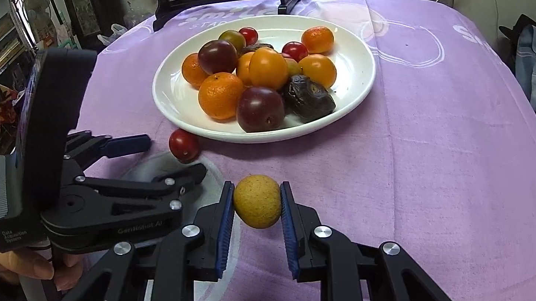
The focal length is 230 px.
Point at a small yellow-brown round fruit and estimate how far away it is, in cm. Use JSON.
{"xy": [257, 201], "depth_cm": 10.4}
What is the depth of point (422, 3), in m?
0.362
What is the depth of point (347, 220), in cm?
14.0
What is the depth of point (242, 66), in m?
0.226
